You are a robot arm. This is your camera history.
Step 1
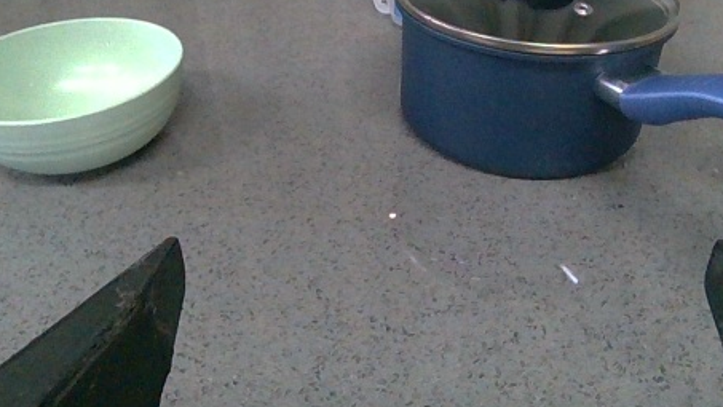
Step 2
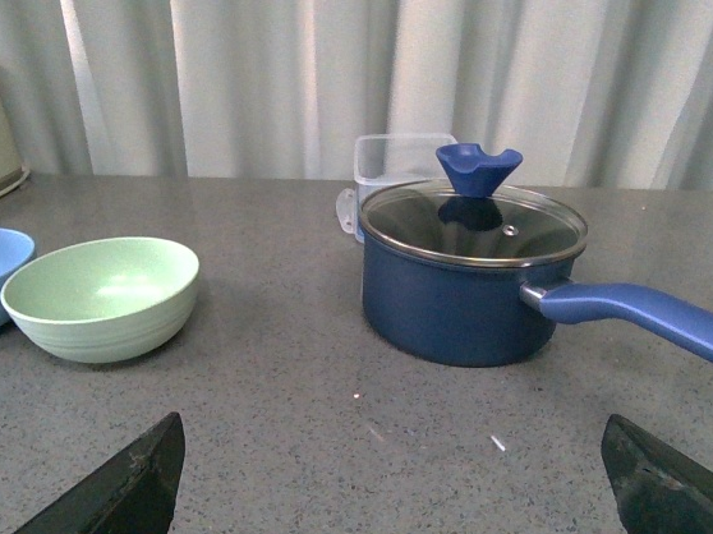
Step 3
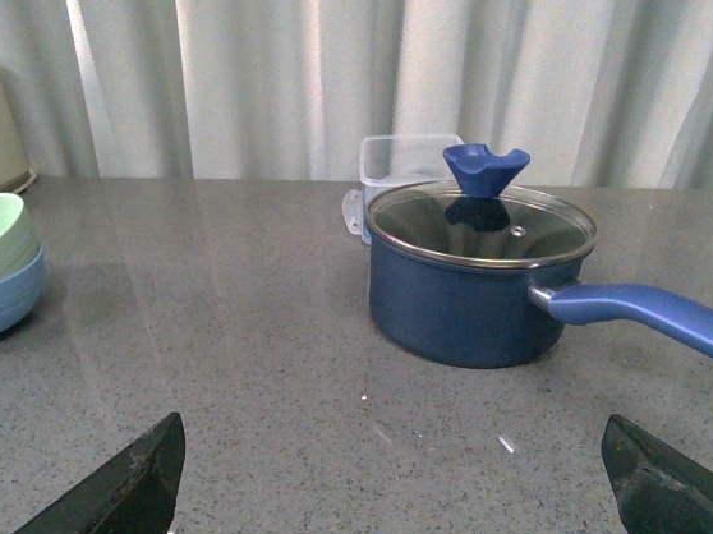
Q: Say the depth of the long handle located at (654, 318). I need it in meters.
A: 0.261 m
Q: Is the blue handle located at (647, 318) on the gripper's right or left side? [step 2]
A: Right
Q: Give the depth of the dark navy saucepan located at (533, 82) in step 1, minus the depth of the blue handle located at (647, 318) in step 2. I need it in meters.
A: 0.074 m
